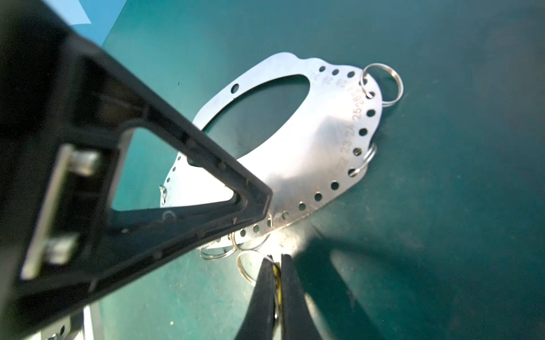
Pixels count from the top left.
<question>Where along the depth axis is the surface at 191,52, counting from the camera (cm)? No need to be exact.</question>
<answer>21 cm</answer>
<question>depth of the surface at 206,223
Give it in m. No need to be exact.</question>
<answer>0.08 m</answer>
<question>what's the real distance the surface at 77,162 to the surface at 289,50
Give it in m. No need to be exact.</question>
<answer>0.14 m</answer>
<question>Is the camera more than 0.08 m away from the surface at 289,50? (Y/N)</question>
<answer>Y</answer>
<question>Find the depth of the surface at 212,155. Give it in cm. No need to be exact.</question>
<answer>7 cm</answer>
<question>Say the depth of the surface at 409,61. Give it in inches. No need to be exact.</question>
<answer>4 in</answer>
